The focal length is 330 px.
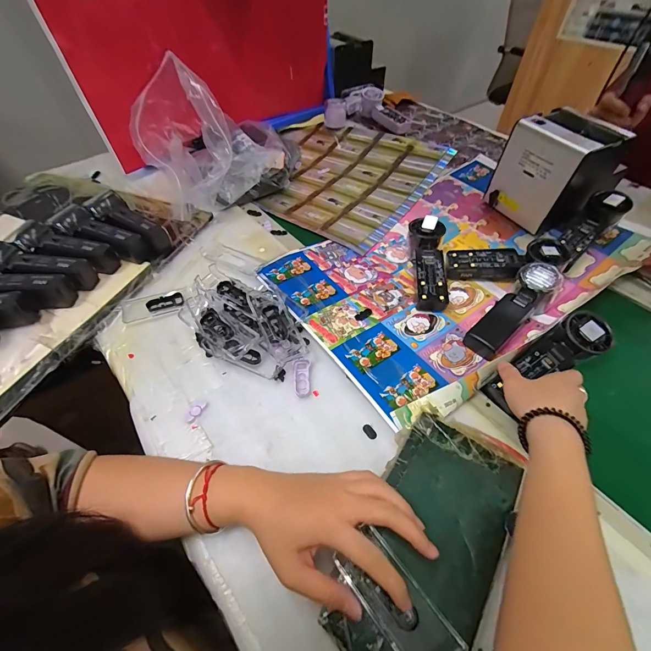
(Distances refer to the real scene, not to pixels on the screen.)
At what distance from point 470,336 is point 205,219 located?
1.593 feet

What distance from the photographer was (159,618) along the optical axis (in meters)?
0.24

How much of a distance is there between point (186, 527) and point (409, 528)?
0.19m

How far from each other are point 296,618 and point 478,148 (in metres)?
0.94

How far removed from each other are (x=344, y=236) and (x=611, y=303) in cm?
41.6

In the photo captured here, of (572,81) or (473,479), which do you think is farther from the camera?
(572,81)

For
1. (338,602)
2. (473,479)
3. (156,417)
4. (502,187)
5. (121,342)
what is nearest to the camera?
(338,602)

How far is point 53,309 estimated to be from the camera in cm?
46.8

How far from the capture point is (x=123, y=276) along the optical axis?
1.678 ft

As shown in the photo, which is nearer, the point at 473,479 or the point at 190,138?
the point at 473,479

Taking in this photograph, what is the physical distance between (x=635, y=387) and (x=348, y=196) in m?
0.56

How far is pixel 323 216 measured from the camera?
646 mm

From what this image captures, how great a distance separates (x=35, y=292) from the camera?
1.433ft

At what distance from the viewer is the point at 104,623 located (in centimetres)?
20.6

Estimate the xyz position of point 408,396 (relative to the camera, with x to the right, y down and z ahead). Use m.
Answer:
(0.099, 0.084, 0.391)

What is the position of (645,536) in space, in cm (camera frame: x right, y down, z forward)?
(30.1, 19.9, 31.2)

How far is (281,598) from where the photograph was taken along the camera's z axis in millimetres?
287

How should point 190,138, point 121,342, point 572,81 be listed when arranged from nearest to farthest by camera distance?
point 121,342
point 190,138
point 572,81

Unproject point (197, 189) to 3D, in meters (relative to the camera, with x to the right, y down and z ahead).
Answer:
(-0.216, -0.229, 0.557)

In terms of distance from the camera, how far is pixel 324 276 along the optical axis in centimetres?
52.2

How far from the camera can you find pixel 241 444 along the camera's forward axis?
36.0 cm

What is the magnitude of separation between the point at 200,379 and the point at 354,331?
206mm

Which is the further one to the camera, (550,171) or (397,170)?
(397,170)
